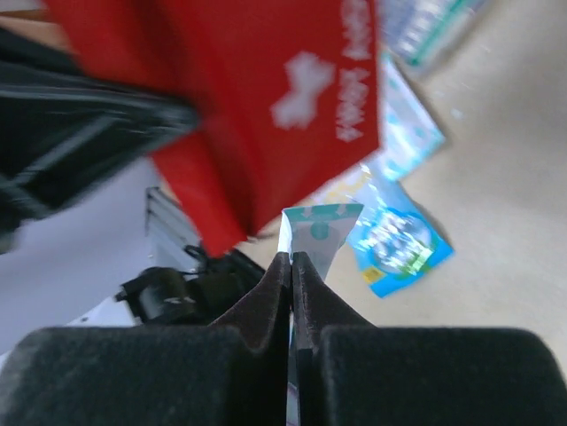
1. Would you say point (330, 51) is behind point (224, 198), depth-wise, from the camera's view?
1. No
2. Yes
1
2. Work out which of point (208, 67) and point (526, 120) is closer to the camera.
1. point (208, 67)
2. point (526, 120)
1
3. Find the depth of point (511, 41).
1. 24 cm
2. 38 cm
1
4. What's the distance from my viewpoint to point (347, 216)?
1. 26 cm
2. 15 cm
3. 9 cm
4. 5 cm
2
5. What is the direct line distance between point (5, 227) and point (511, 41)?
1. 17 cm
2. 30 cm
2
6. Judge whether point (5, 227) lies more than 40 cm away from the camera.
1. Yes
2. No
2
